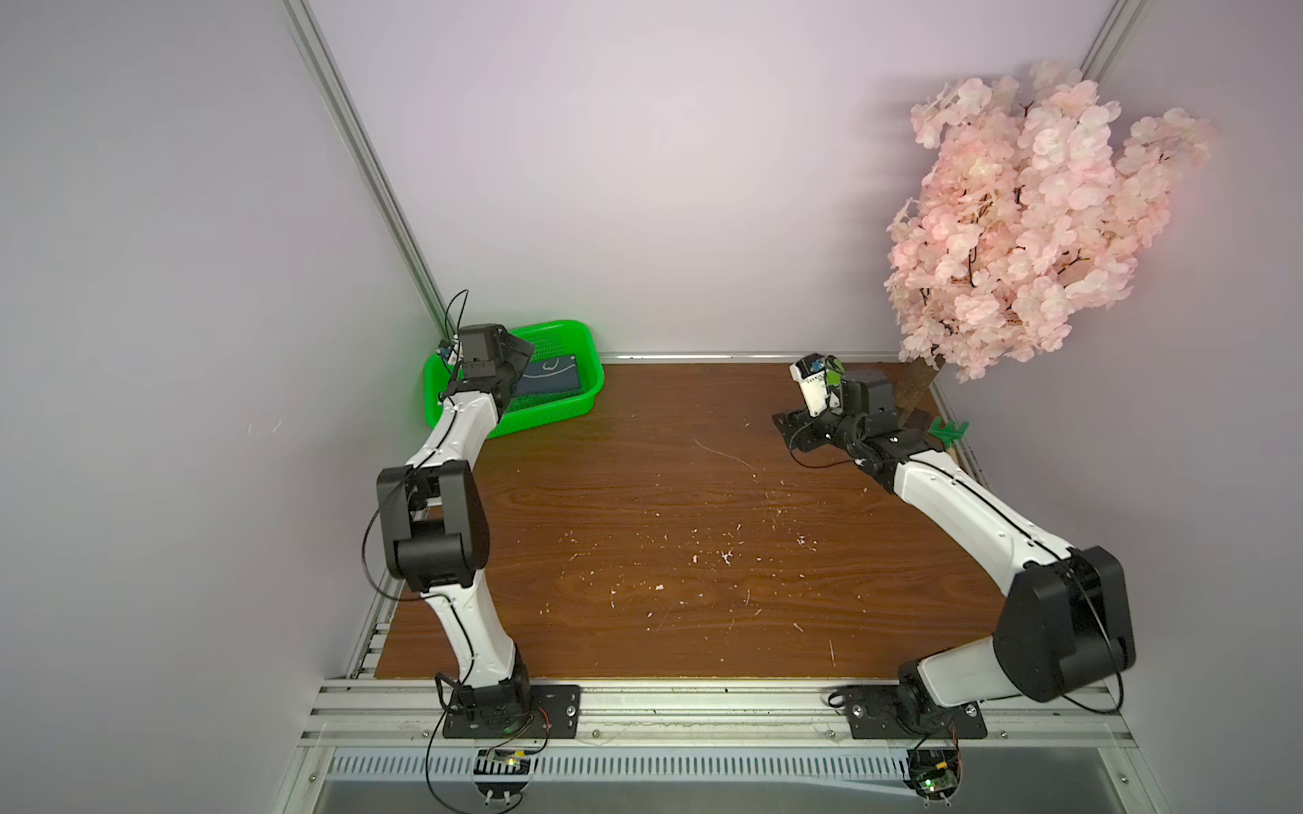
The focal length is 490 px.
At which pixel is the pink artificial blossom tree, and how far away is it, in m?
(994, 246), 0.689 m
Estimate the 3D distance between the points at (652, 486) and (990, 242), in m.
0.699
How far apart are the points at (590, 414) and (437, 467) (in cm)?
58.5
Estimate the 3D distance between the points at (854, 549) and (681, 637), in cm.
36.0
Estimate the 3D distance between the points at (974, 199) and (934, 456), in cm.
36.9
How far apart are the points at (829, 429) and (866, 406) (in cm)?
9.0
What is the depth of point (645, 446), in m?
1.084
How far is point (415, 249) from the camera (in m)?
1.015
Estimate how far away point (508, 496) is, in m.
0.997
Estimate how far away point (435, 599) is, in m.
0.553
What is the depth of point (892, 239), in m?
0.793
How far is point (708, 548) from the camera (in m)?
0.921
